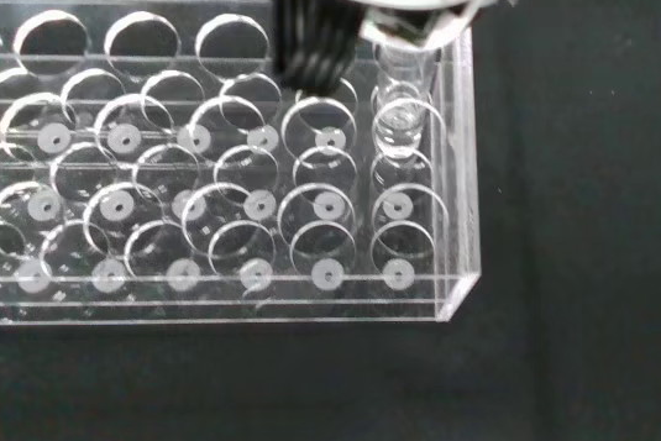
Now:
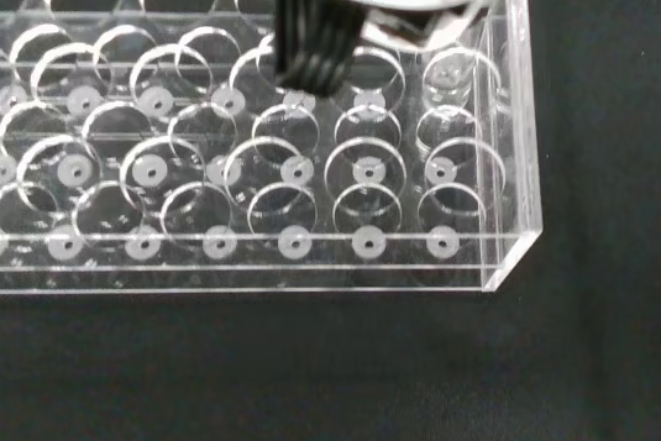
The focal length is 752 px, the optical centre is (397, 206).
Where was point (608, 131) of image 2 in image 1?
[557, 167]
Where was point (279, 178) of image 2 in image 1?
[243, 212]
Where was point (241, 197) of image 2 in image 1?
[205, 230]
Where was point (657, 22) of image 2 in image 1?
[605, 62]
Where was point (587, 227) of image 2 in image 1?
[536, 259]
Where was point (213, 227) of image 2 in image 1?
[176, 261]
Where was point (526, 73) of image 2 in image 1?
[469, 125]
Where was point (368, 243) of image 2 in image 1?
[328, 274]
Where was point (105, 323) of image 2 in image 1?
[73, 352]
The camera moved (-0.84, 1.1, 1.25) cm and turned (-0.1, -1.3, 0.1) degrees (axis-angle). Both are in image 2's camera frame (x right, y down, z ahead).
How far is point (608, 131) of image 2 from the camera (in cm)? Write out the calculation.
Match in image 1: (557, 167)
Lens distortion: small
Corrected for the turn = (557, 167) rotated by (0.1, 1.3, -0.1) degrees = (575, 165)
Parallax in y = 165 - 131 = 34 px
Pixels from centre = 165 - 206 = -41 px
Depth = (focal length * move down - pixels from centre * move ahead) / parallax = (752 * 1.1 - (-41) * 1.25) / 34 = (827.2 - (-51.25)) / 34 = 878.45 / 34 = 25.8 cm
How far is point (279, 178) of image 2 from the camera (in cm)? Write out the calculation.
Match in image 1: (243, 212)
Lens distortion: small
Corrected for the turn = (243, 212) rotated by (0.1, 1.3, -0.1) degrees = (261, 211)
Parallax in y = 211 - 178 = 33 px
Pixels from centre = 211 - 206 = 5 px
Depth = (focal length * move down - pixels from centre * move ahead) / parallax = (752 * 1.1 - 5 * 1.25) / 33 = (827.2 - 6.25) / 33 = 820.95 / 33 = 24.9 cm
